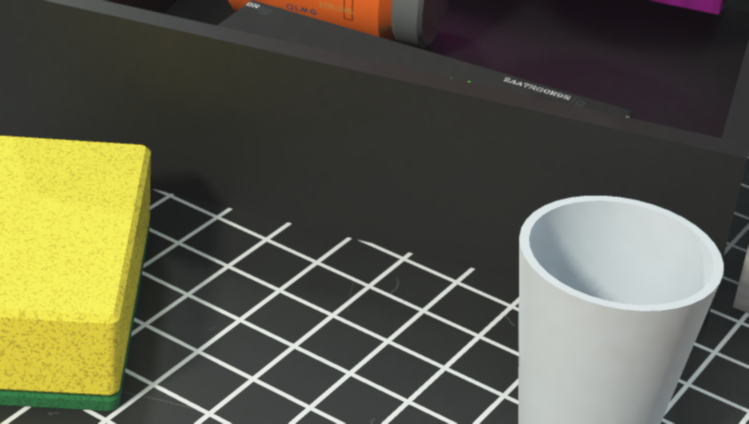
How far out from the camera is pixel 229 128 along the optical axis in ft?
2.123

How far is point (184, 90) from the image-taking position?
0.645 metres

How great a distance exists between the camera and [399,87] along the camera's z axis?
2.016ft

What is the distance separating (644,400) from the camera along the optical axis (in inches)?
20.72

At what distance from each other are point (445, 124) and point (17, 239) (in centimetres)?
16.5

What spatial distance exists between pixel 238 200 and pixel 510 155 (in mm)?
118

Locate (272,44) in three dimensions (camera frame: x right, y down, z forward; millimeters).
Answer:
(-39, -64, 628)

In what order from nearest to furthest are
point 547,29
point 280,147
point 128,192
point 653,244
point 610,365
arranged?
point 610,365 < point 653,244 < point 128,192 < point 280,147 < point 547,29

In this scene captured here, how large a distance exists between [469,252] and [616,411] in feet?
0.432

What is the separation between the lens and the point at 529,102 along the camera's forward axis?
1.993 feet

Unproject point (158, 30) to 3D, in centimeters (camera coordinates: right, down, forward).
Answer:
(-8.4, -7.1, 63.4)

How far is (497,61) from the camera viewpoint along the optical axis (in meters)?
0.793

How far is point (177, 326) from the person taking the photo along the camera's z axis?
1.957ft

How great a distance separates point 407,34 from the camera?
76.7cm

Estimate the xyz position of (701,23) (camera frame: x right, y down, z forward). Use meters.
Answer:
(0.170, -0.098, 0.850)

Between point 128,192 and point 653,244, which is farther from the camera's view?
point 128,192

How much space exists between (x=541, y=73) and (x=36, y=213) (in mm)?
295

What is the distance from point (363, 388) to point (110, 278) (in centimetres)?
9.7

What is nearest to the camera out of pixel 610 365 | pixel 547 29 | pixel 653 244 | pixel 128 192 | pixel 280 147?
pixel 610 365

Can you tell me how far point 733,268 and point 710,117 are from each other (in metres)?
0.122

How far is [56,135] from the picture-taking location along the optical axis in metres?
0.675

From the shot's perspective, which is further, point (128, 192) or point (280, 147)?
point (280, 147)

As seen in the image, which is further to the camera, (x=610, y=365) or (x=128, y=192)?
(x=128, y=192)
